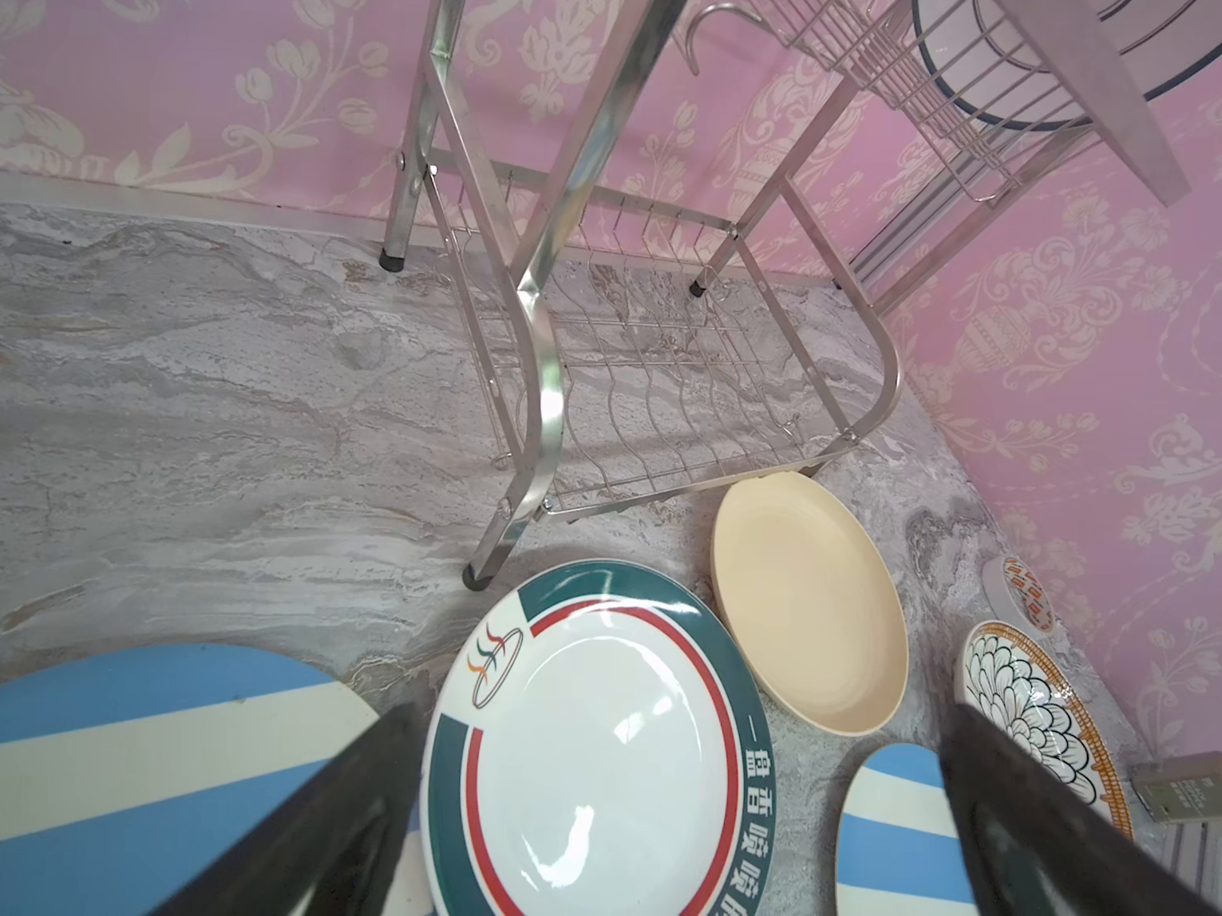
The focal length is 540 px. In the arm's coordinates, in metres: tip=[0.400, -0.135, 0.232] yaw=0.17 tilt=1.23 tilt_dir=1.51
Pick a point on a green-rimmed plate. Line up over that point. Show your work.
Green-rimmed plate: at (599, 774)
Spot straight below the gripper: (411, 846)
Offset right in the picture ≈ 0.088 m
Offset up in the picture ≈ 0.033 m
Picture right, in the arm's axes = (cos(yaw), sin(yaw)) = (cos(0.17), sin(0.17)) = (0.986, 0.169)
Picture up, in the arm's axes = (-sin(yaw), cos(yaw)) = (-0.169, 0.986)
Move = offset right * picture right + offset up * picture up = 0.088 * (0.986, 0.169) + 0.033 * (-0.169, 0.986) = (0.081, 0.047) m
Goal = tip + move = (0.400, -0.135) + (0.081, 0.047) = (0.481, -0.088) m
Distance to move = sqrt(0.081^2 + 0.047^2) = 0.094 m
Lined up before moving (within 0.02 m)? 0.094 >= 0.02, so no
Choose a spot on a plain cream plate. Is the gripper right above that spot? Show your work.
Plain cream plate: at (811, 611)
Spot straight below the gripper: (411, 846)
Offset right in the picture ≈ 0.270 m
Offset up in the picture ≈ 0.156 m
Picture right, in the arm's axes = (cos(yaw), sin(yaw)) = (cos(0.17), sin(0.17)) = (0.986, 0.169)
Picture up, in the arm's axes = (-sin(yaw), cos(yaw)) = (-0.169, 0.986)
Move = offset right * picture right + offset up * picture up = 0.270 * (0.986, 0.169) + 0.156 * (-0.169, 0.986) = (0.240, 0.199) m
Goal = tip + move = (0.400, -0.135) + (0.240, 0.199) = (0.640, 0.064) m
Distance to move = sqrt(0.240^2 + 0.199^2) = 0.312 m
Lined up (within 0.02 m)? 0.312 >= 0.02, so no
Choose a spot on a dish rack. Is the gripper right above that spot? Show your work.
Dish rack: at (657, 382)
Spot straight below the gripper: (411, 846)
Offset right in the picture ≈ 0.116 m
Offset up in the picture ≈ 0.322 m
Picture right, in the arm's axes = (cos(yaw), sin(yaw)) = (cos(0.17), sin(0.17)) = (0.986, 0.169)
Picture up, in the arm's axes = (-sin(yaw), cos(yaw)) = (-0.169, 0.986)
Move = offset right * picture right + offset up * picture up = 0.116 * (0.986, 0.169) + 0.322 * (-0.169, 0.986) = (0.060, 0.337) m
Goal = tip + move = (0.400, -0.135) + (0.060, 0.337) = (0.460, 0.202) m
Distance to move = sqrt(0.060^2 + 0.337^2) = 0.342 m
Lined up (within 0.02 m)? 0.342 >= 0.02, so no
